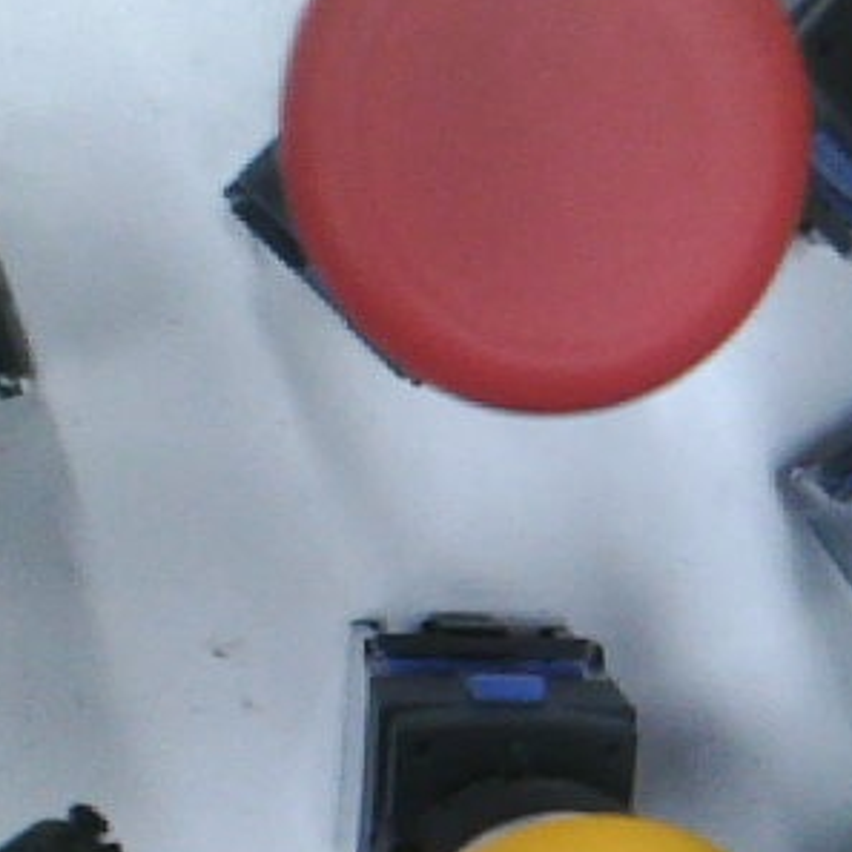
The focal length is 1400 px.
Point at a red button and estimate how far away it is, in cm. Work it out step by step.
Location: (543, 164)
Opposite edges: (288, 187), (804, 187)
Span in the image = 804 - 288 = 516 px
Actual span ≈ 3.7 cm
Distance from the camera = focal length · actual span / span in the image = 1400 · 3.7 / 516 = 10.0 cm
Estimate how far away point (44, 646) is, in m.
0.17
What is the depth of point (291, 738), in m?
0.18
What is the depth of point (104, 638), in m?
0.17
